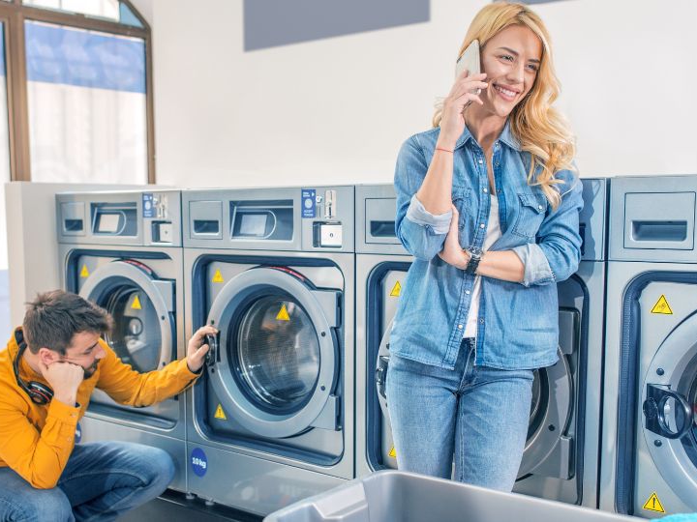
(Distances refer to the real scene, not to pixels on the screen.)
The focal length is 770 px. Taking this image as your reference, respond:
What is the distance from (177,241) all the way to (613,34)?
5.76 feet

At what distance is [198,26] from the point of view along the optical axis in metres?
3.68

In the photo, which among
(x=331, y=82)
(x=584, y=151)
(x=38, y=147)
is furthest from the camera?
(x=38, y=147)

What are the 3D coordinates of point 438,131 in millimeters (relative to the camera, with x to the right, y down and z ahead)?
(225, -326, 1949)

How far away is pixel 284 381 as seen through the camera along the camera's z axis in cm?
295

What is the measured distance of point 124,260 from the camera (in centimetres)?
325

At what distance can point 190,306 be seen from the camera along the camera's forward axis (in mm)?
3050

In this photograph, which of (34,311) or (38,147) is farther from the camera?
(38,147)

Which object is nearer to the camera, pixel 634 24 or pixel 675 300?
pixel 675 300

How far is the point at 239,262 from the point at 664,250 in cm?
152

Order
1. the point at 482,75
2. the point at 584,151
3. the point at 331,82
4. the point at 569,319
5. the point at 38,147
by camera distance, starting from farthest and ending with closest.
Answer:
the point at 38,147 > the point at 331,82 > the point at 584,151 > the point at 569,319 > the point at 482,75

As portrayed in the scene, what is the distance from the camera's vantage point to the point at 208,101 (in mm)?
3676

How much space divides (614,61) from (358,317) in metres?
1.20

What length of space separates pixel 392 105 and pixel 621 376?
146cm

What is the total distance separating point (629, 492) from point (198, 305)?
1690mm

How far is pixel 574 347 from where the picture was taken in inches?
88.6

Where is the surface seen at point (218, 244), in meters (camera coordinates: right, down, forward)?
(-0.50, -0.06, 2.92)

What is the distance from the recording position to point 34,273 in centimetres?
341

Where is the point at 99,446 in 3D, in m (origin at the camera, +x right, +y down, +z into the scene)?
(-0.95, 0.71, 2.92)

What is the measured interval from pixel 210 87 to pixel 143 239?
3.04ft

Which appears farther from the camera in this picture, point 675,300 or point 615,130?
point 615,130

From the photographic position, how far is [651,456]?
2165 millimetres

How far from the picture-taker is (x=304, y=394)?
2.87 m
